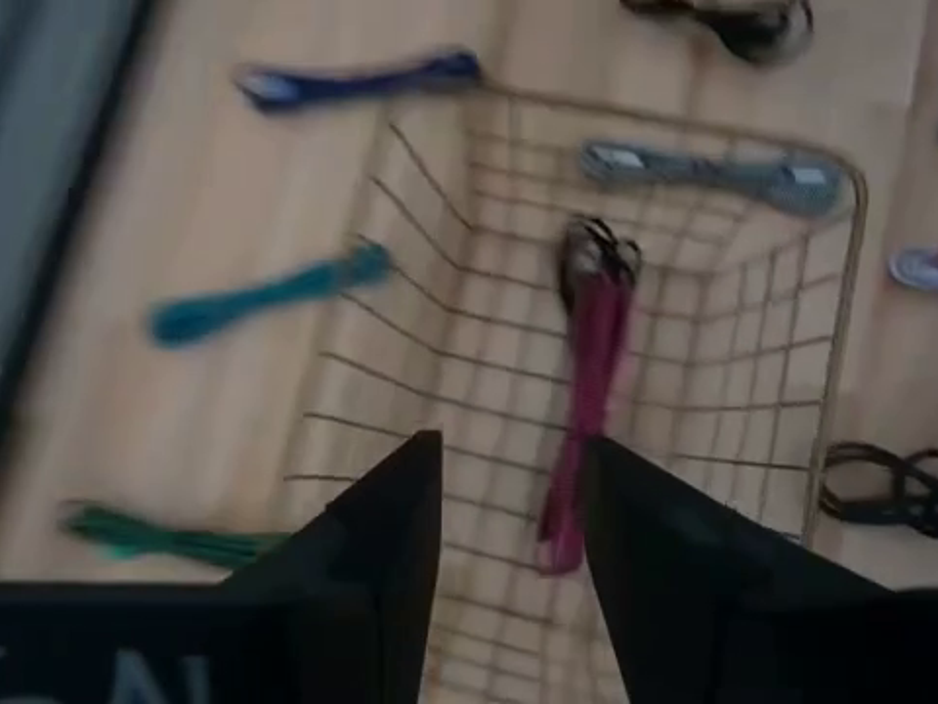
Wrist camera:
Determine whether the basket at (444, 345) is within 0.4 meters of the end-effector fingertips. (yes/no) yes
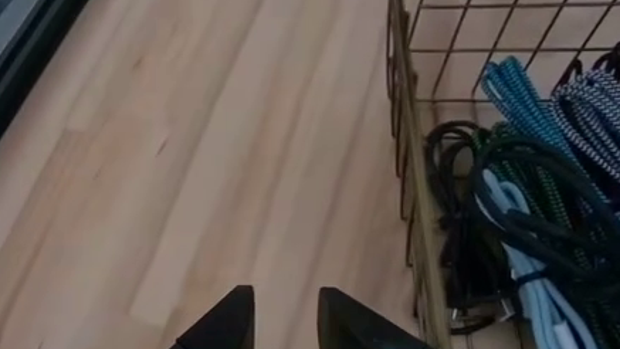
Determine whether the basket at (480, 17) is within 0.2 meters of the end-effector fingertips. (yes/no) no
